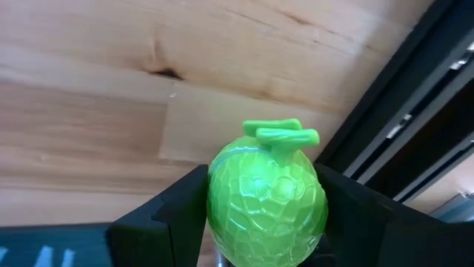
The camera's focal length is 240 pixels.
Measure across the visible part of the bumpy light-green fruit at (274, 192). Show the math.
True span ≈ 4.3 cm
Edges: (207, 192), (324, 192)
Span in the image = 324 − 207 = 117 px
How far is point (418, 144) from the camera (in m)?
0.142
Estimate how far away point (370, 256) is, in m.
0.066
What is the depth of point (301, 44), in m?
0.095
